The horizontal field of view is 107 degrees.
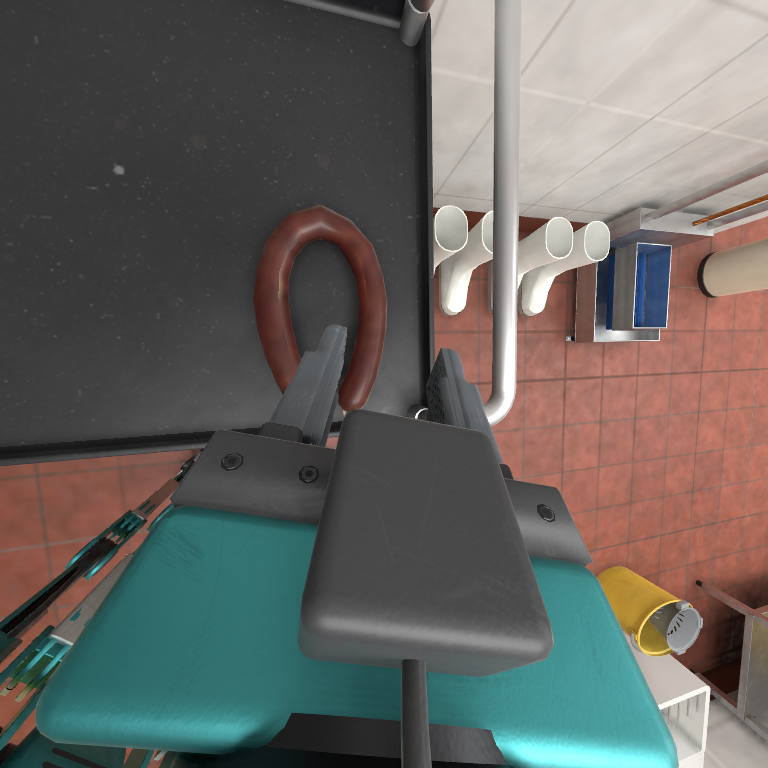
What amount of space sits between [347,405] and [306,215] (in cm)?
18.6

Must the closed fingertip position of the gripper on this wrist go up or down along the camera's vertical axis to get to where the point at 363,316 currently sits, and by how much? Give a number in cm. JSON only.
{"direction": "up", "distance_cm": 5.5}

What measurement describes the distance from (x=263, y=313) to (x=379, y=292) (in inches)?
4.49

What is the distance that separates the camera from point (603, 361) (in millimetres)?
1463

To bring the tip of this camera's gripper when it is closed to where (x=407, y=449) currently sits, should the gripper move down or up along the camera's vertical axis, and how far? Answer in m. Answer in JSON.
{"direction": "down", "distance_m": 0.026}

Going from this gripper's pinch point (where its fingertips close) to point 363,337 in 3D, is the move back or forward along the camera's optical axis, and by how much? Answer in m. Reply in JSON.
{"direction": "forward", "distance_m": 0.128}

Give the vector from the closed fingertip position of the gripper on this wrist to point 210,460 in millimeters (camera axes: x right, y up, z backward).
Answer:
(-43, -32, 93)

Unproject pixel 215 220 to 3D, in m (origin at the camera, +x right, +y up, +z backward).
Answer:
(-0.166, 0.161, -0.276)

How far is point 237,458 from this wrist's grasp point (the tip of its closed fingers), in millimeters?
104

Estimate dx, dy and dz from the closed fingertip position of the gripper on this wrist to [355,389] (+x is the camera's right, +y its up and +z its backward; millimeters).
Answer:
(-32, -20, -125)

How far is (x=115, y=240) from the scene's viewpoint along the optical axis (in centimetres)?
25.9

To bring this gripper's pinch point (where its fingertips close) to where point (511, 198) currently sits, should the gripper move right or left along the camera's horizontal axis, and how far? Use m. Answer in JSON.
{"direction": "right", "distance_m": 0.111}

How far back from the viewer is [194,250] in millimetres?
274

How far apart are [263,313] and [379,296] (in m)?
0.113

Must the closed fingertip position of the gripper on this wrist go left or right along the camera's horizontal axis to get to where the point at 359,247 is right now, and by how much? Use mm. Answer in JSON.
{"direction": "left", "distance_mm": 27}

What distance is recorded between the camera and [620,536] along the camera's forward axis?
159.0cm

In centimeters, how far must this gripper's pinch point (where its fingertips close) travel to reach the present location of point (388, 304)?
18.2

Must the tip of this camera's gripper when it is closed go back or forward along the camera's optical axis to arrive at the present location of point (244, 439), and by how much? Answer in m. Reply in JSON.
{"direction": "back", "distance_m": 0.087}

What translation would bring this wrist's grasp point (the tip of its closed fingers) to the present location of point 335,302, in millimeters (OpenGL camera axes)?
(-56, 75, -151)

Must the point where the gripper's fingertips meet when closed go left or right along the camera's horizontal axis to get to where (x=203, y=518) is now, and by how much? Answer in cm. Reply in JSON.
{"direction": "left", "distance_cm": 3.8}
